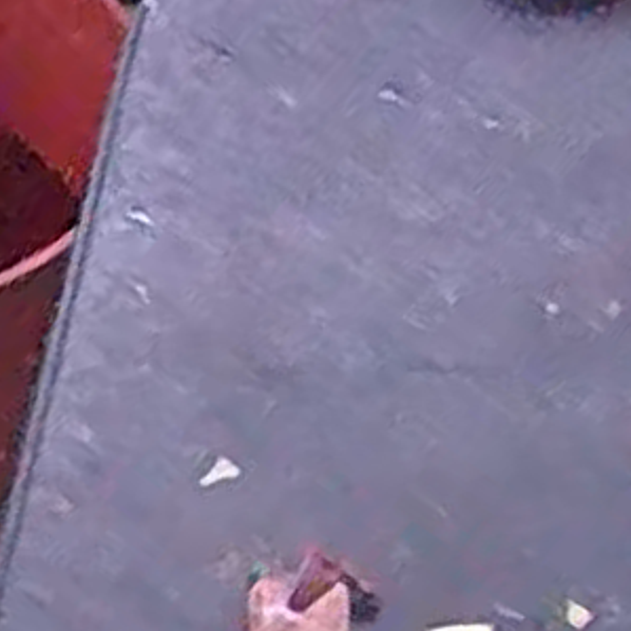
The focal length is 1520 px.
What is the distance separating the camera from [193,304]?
2.556ft

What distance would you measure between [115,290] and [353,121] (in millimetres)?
176

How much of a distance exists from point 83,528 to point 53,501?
1.9 cm

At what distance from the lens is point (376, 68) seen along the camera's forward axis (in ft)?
2.953

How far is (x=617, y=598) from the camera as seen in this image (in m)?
0.676

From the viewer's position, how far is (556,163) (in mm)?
854

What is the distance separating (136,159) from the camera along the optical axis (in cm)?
83.6

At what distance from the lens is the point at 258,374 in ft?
2.462

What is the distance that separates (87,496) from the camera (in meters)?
0.692

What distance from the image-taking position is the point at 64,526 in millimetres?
684

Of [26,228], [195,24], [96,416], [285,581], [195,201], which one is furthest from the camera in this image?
[26,228]

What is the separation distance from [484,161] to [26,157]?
2.320 ft

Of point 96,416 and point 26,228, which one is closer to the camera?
point 96,416

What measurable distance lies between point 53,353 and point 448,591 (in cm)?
22.6

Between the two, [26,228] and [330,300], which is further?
[26,228]

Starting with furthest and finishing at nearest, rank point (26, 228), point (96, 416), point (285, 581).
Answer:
point (26, 228) > point (96, 416) > point (285, 581)

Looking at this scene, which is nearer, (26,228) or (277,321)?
(277,321)

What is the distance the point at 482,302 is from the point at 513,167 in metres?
0.105

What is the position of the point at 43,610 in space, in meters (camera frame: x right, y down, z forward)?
(-0.119, 0.130, 0.663)

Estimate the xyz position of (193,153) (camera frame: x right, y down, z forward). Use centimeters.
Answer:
(-6.7, -8.9, 84.4)

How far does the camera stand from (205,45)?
2.921 ft

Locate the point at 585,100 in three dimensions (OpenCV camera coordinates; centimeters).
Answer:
(15.9, -12.6, 89.6)

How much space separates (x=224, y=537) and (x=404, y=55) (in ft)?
1.165
